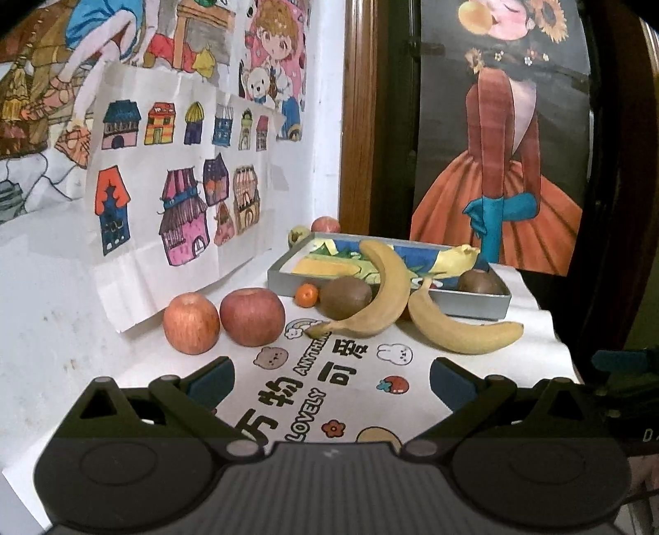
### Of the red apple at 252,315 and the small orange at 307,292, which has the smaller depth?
The red apple, it seems.

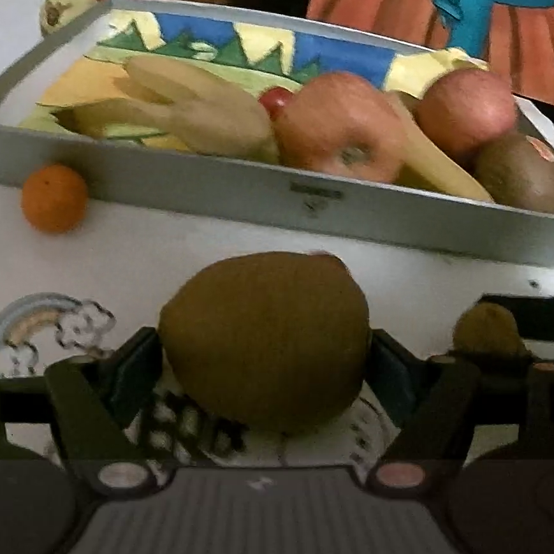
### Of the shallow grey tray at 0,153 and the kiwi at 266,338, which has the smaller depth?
The kiwi, it seems.

